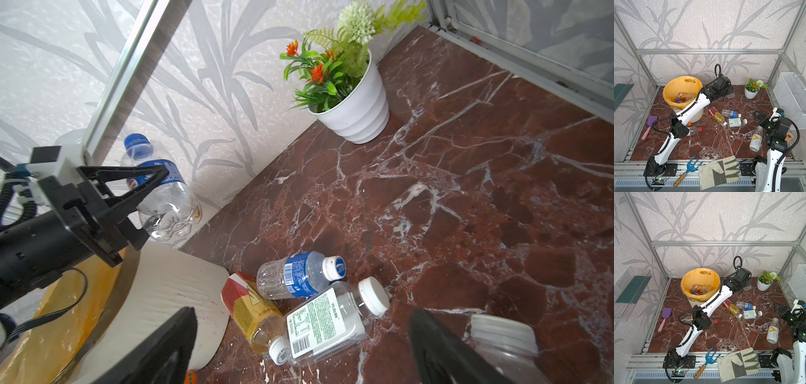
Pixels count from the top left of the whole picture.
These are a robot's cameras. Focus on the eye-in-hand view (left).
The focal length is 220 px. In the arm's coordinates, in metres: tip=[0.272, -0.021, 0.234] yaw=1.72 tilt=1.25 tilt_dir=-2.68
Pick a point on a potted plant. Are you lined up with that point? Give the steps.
Potted plant: at (355, 106)
Spot straight below the gripper: (440, 347)
Gap right in the image ≈ 0.011 m (measured parallel to the ground, though from here the point appears left of the landing spot)
Gap up in the image ≈ 0.291 m
Image right, in the arm's axes = (cos(yaw), sin(yaw)) = (cos(1.72), sin(1.72)) = (-0.149, 0.989)
Image up, in the arm's axes = (-sin(yaw), cos(yaw)) = (-0.989, -0.149)
Move = gap right * image right + gap up * image up = 0.011 * (-0.149, 0.989) + 0.291 * (-0.989, -0.149) = (-0.289, -0.032) m
Target = tip + move = (0.272, -0.021) + (-0.289, -0.032) = (-0.017, -0.053) m
Distance to move = sqrt((-0.289)^2 + (-0.032)^2) = 0.291 m
Lined up (within 0.02 m)? 0.291 >= 0.02, so no
